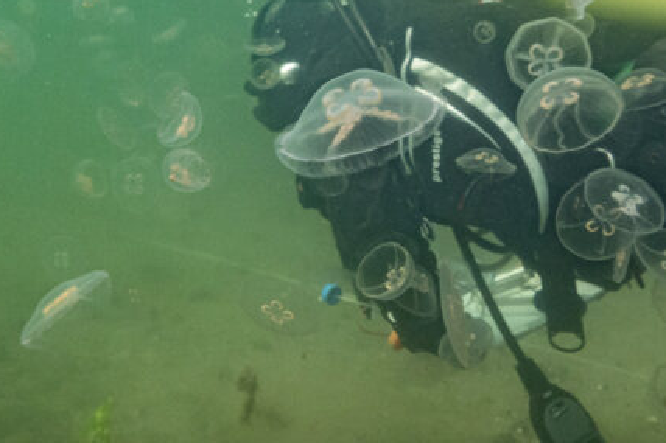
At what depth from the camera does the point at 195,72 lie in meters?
39.4

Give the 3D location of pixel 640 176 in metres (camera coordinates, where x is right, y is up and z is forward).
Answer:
(1.34, 0.23, 3.25)

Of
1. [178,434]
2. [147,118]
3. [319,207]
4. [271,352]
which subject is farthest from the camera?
[147,118]

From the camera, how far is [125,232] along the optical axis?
13.3m

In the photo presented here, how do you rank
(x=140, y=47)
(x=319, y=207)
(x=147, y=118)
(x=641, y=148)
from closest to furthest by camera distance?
(x=641, y=148) → (x=319, y=207) → (x=147, y=118) → (x=140, y=47)

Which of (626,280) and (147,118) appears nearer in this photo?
(626,280)

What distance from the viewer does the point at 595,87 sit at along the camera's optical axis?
3388mm

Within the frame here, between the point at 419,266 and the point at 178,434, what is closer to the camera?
the point at 419,266

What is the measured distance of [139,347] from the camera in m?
7.42

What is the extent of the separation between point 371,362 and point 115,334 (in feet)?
9.60

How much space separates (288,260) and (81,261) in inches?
134

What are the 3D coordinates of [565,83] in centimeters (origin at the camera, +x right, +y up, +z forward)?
(112, 70, 348)

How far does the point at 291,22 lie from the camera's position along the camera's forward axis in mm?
4039

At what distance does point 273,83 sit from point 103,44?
3084cm

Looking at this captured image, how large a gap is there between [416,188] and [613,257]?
943 mm

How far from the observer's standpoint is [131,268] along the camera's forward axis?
1080 centimetres

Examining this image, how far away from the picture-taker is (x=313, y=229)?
13.8m

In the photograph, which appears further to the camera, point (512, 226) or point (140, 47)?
point (140, 47)

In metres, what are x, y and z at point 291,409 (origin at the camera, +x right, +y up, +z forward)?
(-0.37, -1.47, 5.85)

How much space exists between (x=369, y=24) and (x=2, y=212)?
14.9 meters

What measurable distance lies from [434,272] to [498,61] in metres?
1.10

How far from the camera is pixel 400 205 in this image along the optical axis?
350cm

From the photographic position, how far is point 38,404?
5889 millimetres
